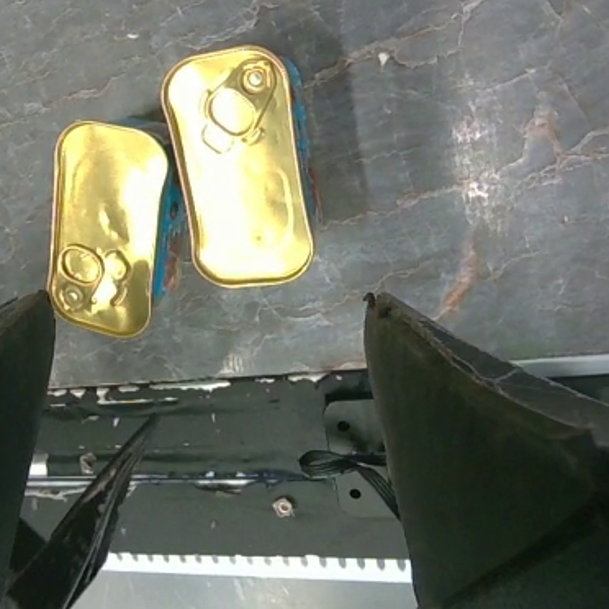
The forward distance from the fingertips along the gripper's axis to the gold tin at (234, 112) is 0.129 metres.
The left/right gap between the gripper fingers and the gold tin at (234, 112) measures 0.011 metres right.
